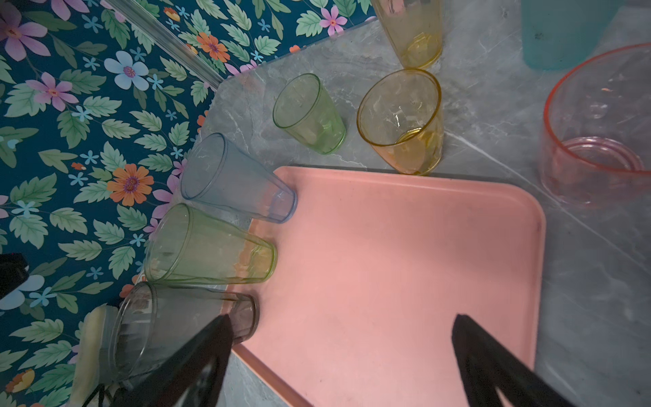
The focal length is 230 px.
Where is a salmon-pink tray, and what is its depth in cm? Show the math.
Position in the image: (401, 252)
Endpoints: (259, 283), (538, 305)
Size in the image = √((538 − 259)² + (305 − 283)²) = 280 px
True size ≈ 32.8 cm
Depth = focal length × true size ÷ size in the image = 230 × 32.8 ÷ 280 = 26.9 cm
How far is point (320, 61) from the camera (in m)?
0.477
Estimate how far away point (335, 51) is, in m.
0.462
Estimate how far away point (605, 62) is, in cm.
14.9
